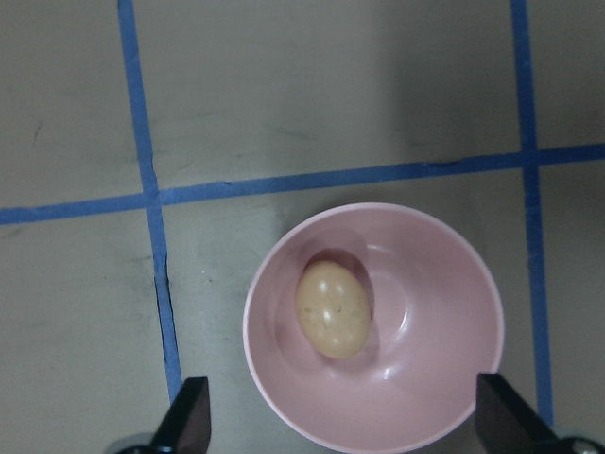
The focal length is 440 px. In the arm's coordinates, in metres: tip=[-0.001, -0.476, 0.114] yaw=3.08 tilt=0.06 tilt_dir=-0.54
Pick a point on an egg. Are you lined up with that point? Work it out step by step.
Egg: at (333, 306)
Where the gripper would land: (335, 320)
Error right in the picture ~ 0.000 m
Error up in the picture ~ 0.007 m
Picture right, in the arm's axes = (cos(yaw), sin(yaw)) = (cos(3.08), sin(3.08)) = (-0.998, 0.062)
Picture up, in the arm's axes = (-sin(yaw), cos(yaw)) = (-0.062, -0.998)
Move = error right * picture right + error up * picture up = 0.000 * (-0.998, 0.062) + 0.007 * (-0.062, -0.998) = (0.000, -0.007) m
Goal = tip + move = (-0.001, -0.476) + (0.000, -0.007) = (-0.001, -0.483) m
Distance to move = sqrt(0.000**2 + (-0.007)**2) = 0.007 m
Lined up (within 0.02 m)? 0.007 < 0.02, so yes
